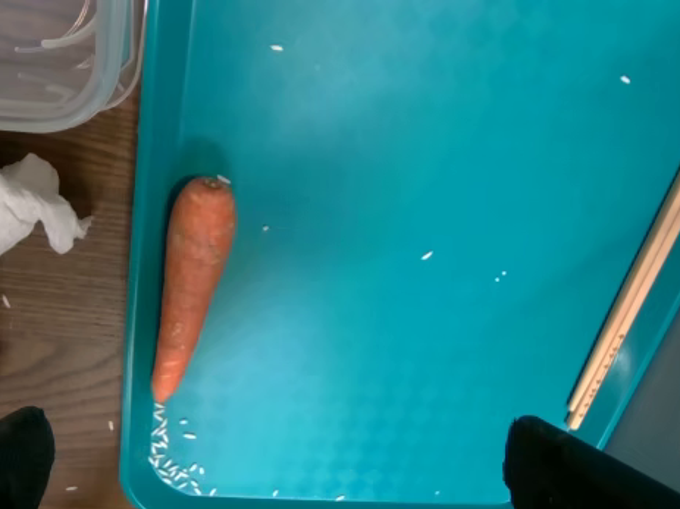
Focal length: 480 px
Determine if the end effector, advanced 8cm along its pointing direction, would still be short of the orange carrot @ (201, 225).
Yes
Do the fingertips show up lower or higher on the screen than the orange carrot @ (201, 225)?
In the camera image, the fingertips appear lower than the orange carrot @ (201, 225).
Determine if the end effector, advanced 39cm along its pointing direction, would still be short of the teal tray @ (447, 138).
No
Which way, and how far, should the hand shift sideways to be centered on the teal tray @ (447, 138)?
Just about 8.2cm right.
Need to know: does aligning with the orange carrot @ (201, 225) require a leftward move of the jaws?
Yes
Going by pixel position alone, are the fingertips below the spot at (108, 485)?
No.
